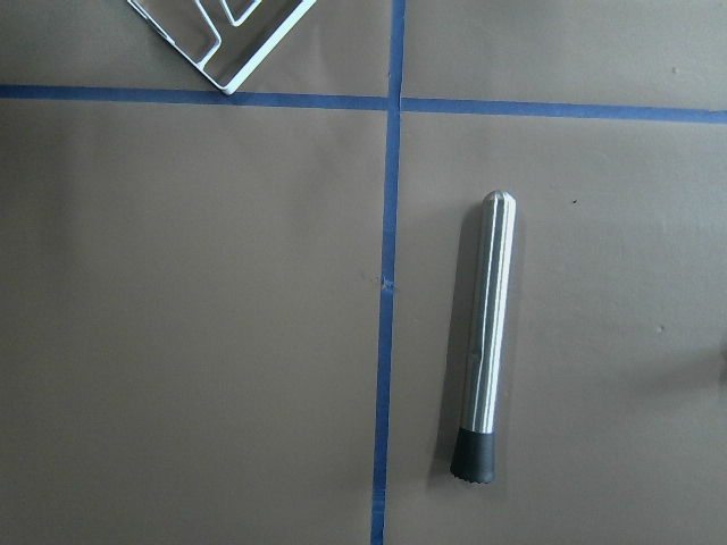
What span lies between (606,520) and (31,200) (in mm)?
490

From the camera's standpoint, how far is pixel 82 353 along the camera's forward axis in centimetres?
39.1

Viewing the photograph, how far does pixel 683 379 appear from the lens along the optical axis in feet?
1.292

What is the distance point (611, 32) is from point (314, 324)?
306mm

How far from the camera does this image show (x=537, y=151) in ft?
1.273

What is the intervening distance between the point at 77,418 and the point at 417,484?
0.845 feet

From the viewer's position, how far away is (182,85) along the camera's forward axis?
1.261 feet

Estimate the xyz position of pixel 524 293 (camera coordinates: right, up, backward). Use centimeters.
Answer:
(11.9, -1.3, -39.2)

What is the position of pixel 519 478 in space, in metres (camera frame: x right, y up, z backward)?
(0.117, -0.152, -0.396)

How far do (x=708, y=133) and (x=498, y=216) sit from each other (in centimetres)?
17.1

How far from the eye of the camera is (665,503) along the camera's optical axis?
0.397 m

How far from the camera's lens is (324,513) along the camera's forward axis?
0.396 meters

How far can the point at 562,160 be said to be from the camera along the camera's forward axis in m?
0.388

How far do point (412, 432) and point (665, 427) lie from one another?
189 millimetres

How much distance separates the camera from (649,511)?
39.7 centimetres

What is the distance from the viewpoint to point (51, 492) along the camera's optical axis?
0.393 m

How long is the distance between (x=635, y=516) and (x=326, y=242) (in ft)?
1.020

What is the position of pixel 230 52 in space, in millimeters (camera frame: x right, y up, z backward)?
(-97, 162, -383)
